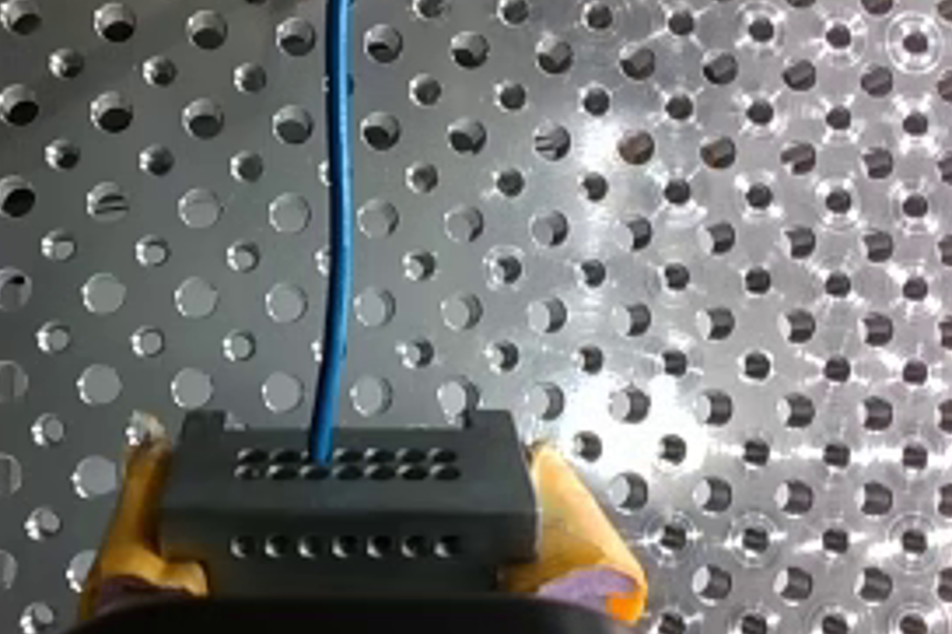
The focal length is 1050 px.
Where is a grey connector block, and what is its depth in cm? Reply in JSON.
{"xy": [404, 520], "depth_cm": 11.6}
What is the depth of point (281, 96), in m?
0.237
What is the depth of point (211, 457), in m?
0.123
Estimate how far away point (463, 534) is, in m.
0.117
